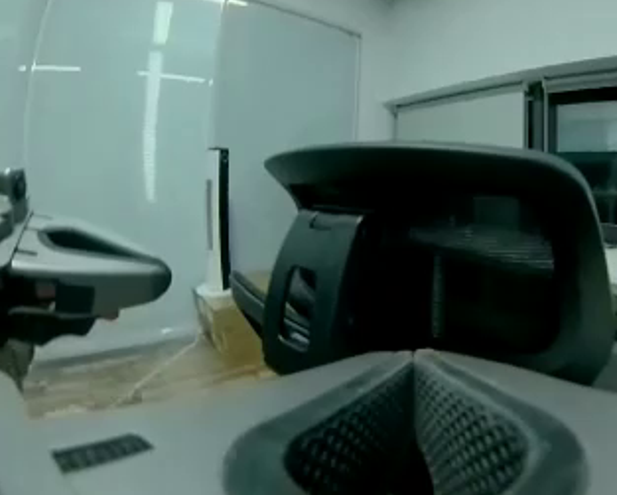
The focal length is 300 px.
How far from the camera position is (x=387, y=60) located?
236.1 cm

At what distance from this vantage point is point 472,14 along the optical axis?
151.8 centimetres

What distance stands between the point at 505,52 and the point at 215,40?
1985 mm

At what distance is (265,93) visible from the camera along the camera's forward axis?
208.9cm

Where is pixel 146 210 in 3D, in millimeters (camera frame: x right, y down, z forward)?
(-1043, -212, 1928)

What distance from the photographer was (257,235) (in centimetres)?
230.6

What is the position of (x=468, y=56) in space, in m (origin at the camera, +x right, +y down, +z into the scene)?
(1.057, -1.371, 1.626)

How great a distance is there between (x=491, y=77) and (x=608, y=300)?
2050mm

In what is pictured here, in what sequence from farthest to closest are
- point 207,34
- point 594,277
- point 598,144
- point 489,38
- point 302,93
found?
1. point 302,93
2. point 207,34
3. point 489,38
4. point 598,144
5. point 594,277

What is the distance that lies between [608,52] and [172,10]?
2694 millimetres

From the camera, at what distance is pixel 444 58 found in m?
1.81

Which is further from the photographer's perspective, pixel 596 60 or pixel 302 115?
pixel 302 115

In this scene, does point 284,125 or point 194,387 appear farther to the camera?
point 284,125

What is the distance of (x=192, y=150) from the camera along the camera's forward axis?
197.4 cm

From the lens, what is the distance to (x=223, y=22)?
182.5 centimetres

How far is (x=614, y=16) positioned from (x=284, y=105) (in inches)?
89.57

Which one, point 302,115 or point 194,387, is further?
point 302,115

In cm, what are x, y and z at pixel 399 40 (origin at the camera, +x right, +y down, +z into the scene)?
(70.7, -186.7, 220.7)

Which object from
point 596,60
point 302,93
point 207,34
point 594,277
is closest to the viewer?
point 594,277

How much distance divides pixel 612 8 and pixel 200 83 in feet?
8.50

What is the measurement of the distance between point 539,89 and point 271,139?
1941 millimetres

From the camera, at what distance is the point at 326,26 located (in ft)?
7.01

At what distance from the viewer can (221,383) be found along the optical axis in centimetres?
166.8
